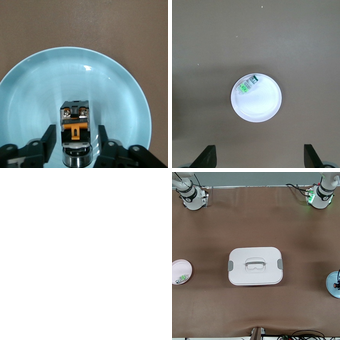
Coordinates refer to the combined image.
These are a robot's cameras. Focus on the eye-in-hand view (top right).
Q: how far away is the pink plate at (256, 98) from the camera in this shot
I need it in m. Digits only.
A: 0.562
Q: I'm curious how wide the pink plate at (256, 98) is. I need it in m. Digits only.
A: 0.187
